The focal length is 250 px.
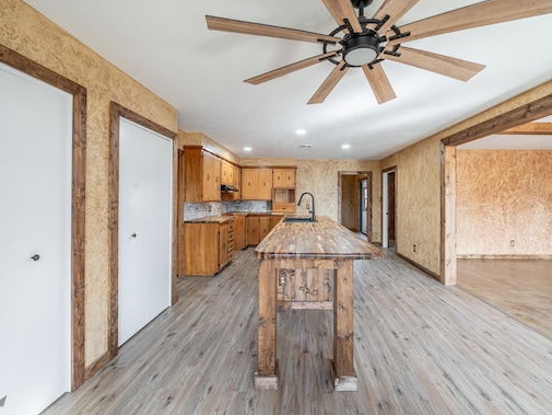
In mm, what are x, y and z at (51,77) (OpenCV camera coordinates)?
(-1454, -846, 1587)

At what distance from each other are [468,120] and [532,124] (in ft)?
3.58

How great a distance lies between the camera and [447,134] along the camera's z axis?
3.97m

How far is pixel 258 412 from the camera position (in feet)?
5.14

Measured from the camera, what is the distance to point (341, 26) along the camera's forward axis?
1243 mm

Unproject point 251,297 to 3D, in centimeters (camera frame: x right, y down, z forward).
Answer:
(-33, 124, 344)

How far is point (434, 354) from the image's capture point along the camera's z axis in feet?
7.05

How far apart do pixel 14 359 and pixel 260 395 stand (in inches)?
58.8

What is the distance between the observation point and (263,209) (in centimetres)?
725

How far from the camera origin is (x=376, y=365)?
2005mm

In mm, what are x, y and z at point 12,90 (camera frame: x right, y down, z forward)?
(-1519, -676, 1409)

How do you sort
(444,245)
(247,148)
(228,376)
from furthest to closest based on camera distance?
1. (247,148)
2. (444,245)
3. (228,376)

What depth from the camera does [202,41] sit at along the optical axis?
1788mm

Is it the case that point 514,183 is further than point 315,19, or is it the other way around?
point 514,183

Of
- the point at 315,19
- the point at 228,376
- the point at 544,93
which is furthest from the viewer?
the point at 544,93

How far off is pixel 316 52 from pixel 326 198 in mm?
5573

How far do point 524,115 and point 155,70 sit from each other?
378 centimetres

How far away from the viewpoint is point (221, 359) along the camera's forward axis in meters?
2.08

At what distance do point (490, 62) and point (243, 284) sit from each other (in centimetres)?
386

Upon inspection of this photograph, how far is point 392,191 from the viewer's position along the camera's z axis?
6.99m

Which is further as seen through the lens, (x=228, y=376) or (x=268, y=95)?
(x=268, y=95)

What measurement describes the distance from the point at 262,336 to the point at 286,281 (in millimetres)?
503
